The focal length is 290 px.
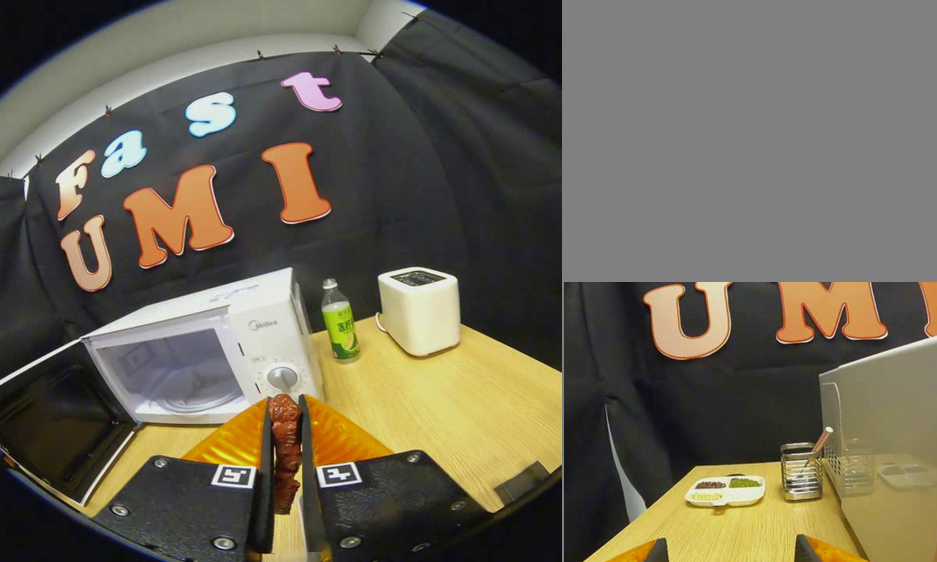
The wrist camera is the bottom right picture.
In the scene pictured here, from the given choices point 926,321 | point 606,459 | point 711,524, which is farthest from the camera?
point 606,459

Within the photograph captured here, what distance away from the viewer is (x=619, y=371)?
934 mm

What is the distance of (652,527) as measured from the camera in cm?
41.7

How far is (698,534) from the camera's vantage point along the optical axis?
0.395m

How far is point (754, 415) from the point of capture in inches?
35.56

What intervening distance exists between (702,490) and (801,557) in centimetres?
45.4

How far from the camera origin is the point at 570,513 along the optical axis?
0.703 m

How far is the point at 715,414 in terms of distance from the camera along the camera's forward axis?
0.913m

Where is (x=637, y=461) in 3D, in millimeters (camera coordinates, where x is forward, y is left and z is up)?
(989, 426, -172)

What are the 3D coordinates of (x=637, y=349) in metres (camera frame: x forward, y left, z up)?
(0.928, 0.407, 0.299)

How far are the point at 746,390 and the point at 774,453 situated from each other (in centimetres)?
25.6

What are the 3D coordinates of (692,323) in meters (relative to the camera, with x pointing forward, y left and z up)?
(0.852, 0.184, 0.367)

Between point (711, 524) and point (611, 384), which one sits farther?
point (611, 384)

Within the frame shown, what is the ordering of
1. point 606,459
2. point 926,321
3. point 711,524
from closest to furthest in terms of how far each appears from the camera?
point 711,524 → point 926,321 → point 606,459

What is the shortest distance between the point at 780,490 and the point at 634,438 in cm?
63.9

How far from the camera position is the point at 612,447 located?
37.61 inches

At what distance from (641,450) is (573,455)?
28.3cm

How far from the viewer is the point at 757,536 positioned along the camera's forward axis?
1.247 ft

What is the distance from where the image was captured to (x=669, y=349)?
881 mm

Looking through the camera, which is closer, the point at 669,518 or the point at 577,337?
the point at 669,518

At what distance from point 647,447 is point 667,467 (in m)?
0.121

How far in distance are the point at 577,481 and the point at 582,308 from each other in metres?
0.736

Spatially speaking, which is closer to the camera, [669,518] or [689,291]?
[669,518]
